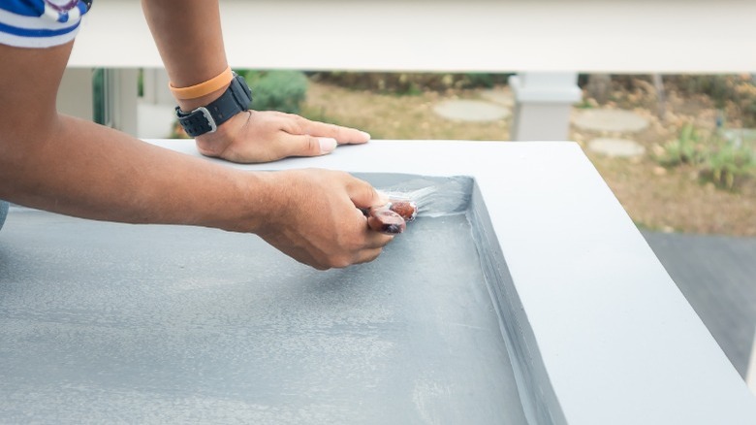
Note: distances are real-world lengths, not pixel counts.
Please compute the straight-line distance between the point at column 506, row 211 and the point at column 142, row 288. 343 mm
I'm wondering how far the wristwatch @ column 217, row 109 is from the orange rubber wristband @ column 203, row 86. They're about 30 mm apart.
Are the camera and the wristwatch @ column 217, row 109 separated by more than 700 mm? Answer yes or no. yes
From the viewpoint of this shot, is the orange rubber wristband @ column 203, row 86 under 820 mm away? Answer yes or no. no
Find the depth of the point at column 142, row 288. Its depth is about 1162 mm.
